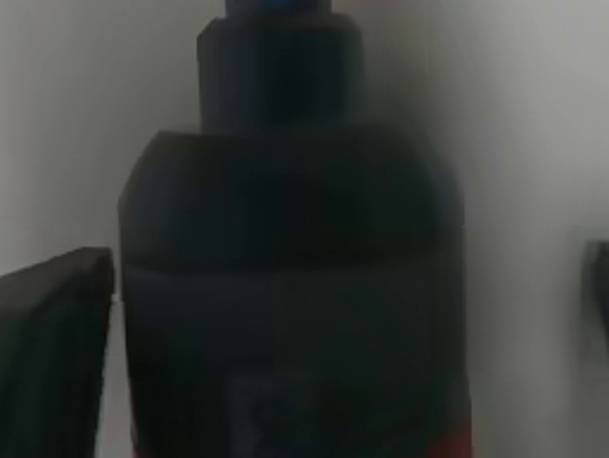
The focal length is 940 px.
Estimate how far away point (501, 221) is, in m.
0.10
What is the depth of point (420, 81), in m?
0.10
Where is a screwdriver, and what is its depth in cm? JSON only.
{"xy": [299, 404], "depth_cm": 8.0}
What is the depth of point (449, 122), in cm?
10.2
